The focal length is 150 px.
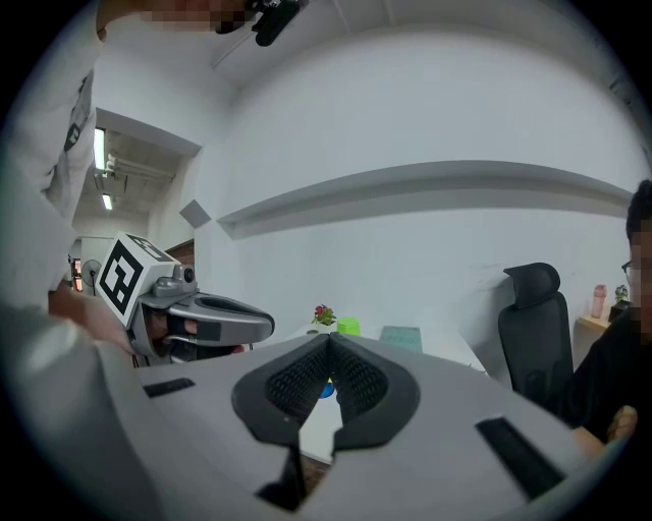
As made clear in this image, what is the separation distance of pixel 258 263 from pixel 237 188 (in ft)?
1.75

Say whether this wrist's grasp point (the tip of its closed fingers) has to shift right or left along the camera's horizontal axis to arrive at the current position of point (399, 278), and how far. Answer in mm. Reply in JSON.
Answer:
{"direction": "right", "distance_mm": 330}

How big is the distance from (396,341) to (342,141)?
0.89 meters

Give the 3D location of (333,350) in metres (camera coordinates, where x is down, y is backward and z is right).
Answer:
(0.060, -0.093, 0.003)

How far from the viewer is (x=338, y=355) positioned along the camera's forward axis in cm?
8.7

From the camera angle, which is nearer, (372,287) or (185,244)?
(372,287)

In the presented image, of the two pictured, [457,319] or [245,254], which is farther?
[245,254]

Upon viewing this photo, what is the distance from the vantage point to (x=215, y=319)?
108mm

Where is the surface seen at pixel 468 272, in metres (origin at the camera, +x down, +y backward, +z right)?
(0.060, -0.550, 0.613)

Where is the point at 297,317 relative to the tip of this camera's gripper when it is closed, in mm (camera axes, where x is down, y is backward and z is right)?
(309, -791, -187)

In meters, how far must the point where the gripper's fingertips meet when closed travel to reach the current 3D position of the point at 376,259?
0.65

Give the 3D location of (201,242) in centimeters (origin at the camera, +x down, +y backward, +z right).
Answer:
(-13.6, -108.2, -108.5)

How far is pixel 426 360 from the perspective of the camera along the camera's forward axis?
0.06m

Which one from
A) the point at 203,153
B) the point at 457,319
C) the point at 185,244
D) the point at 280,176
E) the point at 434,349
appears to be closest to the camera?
the point at 434,349

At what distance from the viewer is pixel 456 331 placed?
560 mm

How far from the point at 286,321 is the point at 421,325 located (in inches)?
30.36

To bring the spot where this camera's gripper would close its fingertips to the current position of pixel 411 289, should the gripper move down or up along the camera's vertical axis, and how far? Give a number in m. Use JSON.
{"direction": "down", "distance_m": 0.088}

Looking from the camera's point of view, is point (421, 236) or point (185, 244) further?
point (185, 244)

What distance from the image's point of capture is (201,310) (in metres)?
0.11

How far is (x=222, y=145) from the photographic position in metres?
1.01

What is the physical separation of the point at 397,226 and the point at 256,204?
0.78 m

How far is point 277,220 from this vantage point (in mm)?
954

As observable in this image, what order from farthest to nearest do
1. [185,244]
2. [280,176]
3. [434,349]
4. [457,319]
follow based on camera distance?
[185,244], [280,176], [457,319], [434,349]

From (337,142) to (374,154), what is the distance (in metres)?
0.19

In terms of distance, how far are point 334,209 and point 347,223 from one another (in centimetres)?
11.1

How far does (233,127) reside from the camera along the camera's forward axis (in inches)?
39.07

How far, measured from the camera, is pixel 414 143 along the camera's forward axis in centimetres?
49.1
